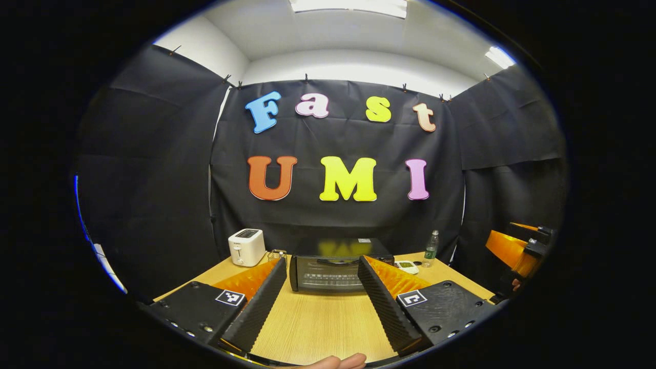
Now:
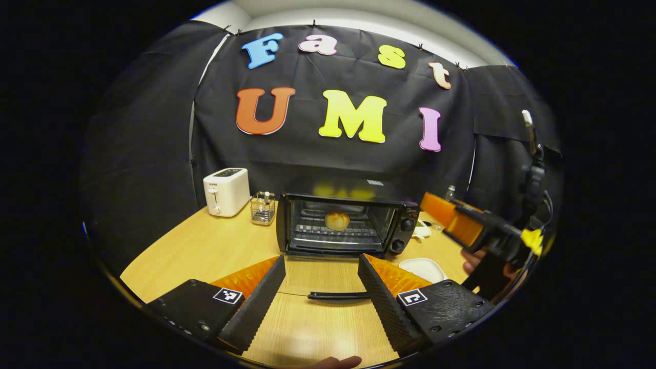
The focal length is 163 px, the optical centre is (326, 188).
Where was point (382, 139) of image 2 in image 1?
[374, 198]
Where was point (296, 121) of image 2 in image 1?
[300, 188]
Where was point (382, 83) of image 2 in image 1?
[370, 142]
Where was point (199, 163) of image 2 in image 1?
[218, 220]
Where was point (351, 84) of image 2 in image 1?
[344, 148]
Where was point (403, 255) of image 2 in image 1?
hidden
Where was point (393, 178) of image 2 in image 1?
[387, 229]
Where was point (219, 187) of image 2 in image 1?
[241, 245]
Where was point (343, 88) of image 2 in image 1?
[337, 153]
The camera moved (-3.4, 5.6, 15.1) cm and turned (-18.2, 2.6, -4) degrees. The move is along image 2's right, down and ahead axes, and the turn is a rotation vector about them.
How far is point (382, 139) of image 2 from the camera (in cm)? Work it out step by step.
Match in image 1: (374, 198)
Lens distortion: too large to triangulate
Depth ≈ 71.6 cm
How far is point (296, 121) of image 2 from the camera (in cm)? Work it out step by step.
Match in image 1: (300, 188)
Lens distortion: too large to triangulate
Depth ≈ 68.0 cm
